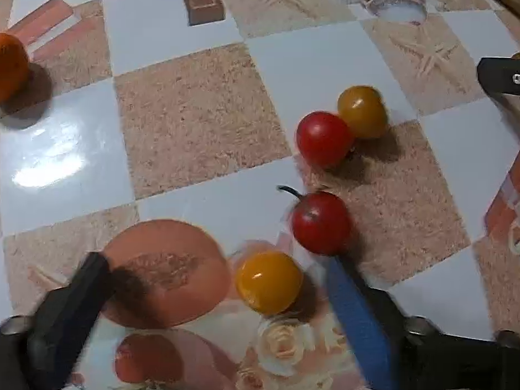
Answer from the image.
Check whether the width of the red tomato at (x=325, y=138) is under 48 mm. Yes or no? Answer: yes
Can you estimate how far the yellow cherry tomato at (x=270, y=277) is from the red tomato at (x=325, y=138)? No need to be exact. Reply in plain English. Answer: Straight line: 54 mm.
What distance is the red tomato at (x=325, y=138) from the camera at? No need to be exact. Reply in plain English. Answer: That's 120 mm.
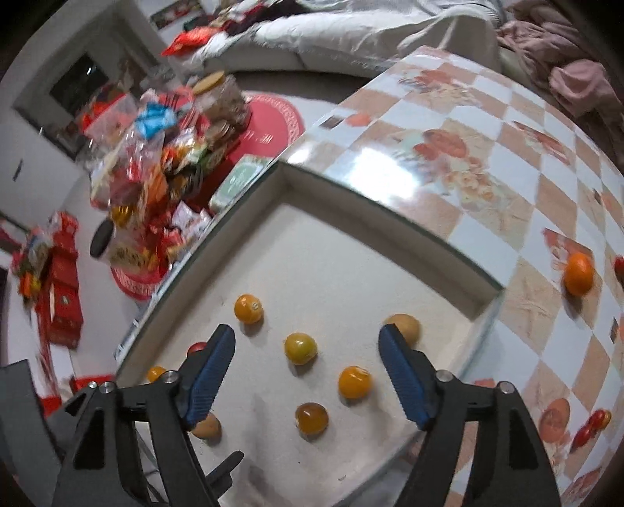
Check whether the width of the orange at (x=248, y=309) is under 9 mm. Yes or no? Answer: no
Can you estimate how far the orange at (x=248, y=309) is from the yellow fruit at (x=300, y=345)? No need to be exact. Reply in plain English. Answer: Straight line: 48 mm.
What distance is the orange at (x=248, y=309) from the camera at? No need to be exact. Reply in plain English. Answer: That's 169 mm.
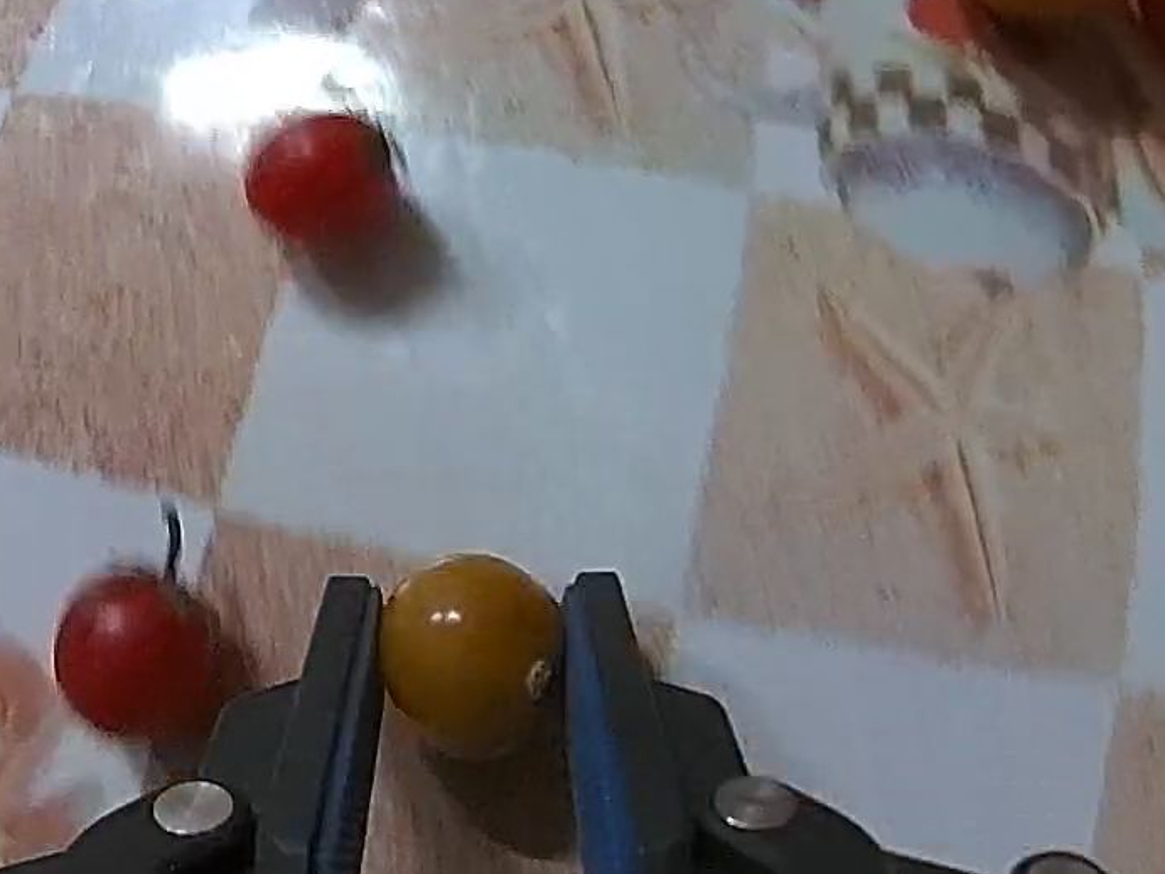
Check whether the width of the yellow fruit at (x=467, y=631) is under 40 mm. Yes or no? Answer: yes
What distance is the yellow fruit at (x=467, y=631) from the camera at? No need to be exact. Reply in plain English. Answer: That's 108 mm.
